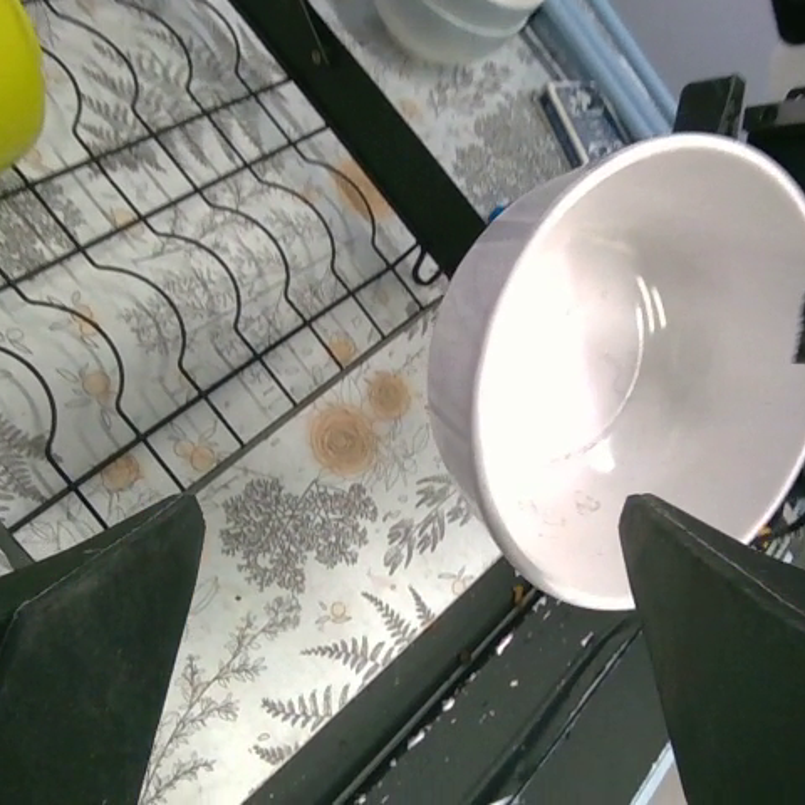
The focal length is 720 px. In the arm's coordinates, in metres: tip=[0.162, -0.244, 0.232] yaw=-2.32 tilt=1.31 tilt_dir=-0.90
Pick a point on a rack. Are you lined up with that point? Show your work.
Rack: at (84, 322)
Going straight down, the gripper lands at: (184, 616)
Error right in the picture ≈ -0.065 m
Error up in the picture ≈ 0.135 m
Picture right, in the arm's axes = (cos(yaw), sin(yaw)) = (cos(-2.32), sin(-2.32)) = (-0.681, -0.732)
Picture up, in the arm's axes = (-sin(yaw), cos(yaw)) = (0.732, -0.681)
Move = error right × picture right + error up × picture up = -0.065 × (-0.681, -0.732) + 0.135 × (0.732, -0.681) = (0.143, -0.044) m
Goal = tip + move = (0.162, -0.244) + (0.143, -0.044) = (0.305, -0.288) m
Length of the move = √(0.143² + (-0.044)²) = 0.150 m
Lined up (within 0.02 m)? 0.150 ≥ 0.02, so no
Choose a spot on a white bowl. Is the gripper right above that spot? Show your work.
White bowl: at (618, 381)
Going straight down, the gripper lands at: (184, 616)
Error right in the picture ≈ 0.073 m
Error up in the picture ≈ 0.049 m
Picture right, in the arm's axes = (cos(yaw), sin(yaw)) = (cos(-2.32), sin(-2.32)) = (-0.681, -0.732)
Picture up, in the arm's axes = (-sin(yaw), cos(yaw)) = (0.732, -0.681)
Move = error right × picture right + error up × picture up = 0.073 × (-0.681, -0.732) + 0.049 × (0.732, -0.681) = (-0.014, -0.087) m
Goal = tip + move = (0.162, -0.244) + (-0.014, -0.087) = (0.148, -0.331) m
Length of the move = √((-0.014)² + (-0.087)²) = 0.088 m
Lined up (within 0.02 m)? 0.088 ≥ 0.02, so no
